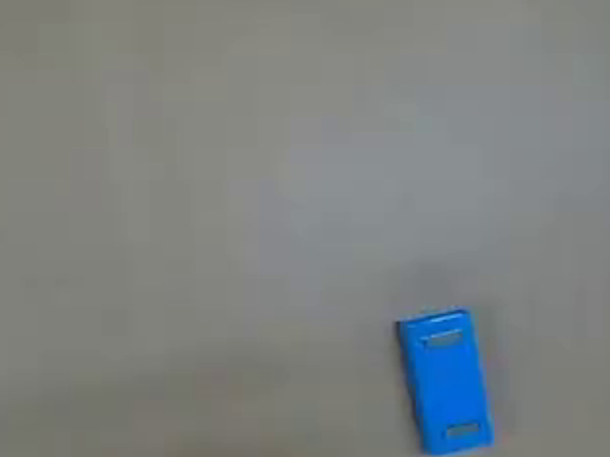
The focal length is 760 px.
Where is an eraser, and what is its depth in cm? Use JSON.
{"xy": [446, 383], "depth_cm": 58.8}
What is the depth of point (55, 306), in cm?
61.2
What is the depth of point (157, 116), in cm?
60.4
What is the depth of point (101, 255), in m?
0.610
